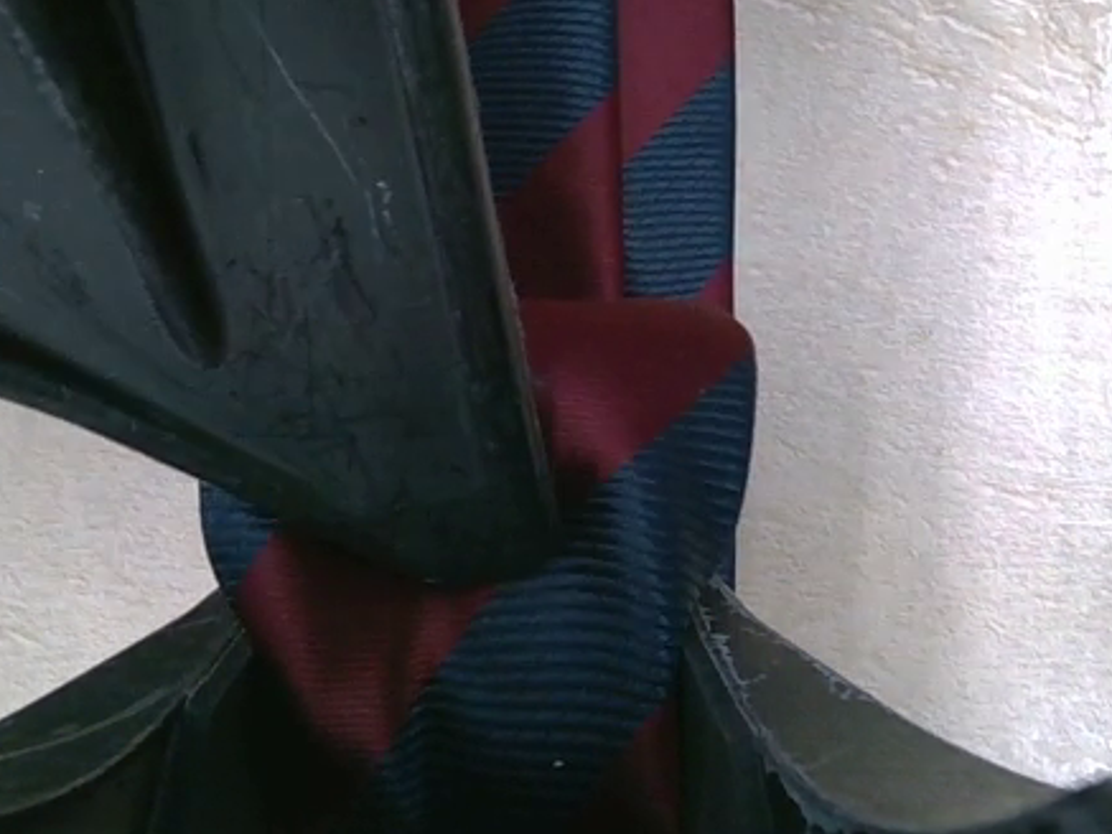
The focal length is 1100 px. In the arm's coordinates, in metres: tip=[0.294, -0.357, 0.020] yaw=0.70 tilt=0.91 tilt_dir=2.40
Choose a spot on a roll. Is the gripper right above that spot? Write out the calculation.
Roll: pixel (497, 614)
Going straight down, the gripper lands at: (492, 546)
Gap right in the picture ≈ 0.009 m
Gap up in the picture ≈ -0.002 m
Picture right, in the arm's axes = (cos(yaw), sin(yaw)) = (cos(0.70), sin(0.70)) = (0.765, 0.644)
Picture up, in the arm's axes = (-sin(yaw), cos(yaw)) = (-0.644, 0.765)
Move = gap right × picture right + gap up × picture up = 0.009 × (0.765, 0.644) + (-0.002) × (-0.644, 0.765) = (0.008, 0.004) m
New position = tip + move = (0.294, -0.357) + (0.008, 0.004) = (0.302, -0.353) m
Distance to move = √(0.008² + 0.004²) = 0.009 m
Lined up (within 0.02 m)? 0.009 < 0.02, so yes
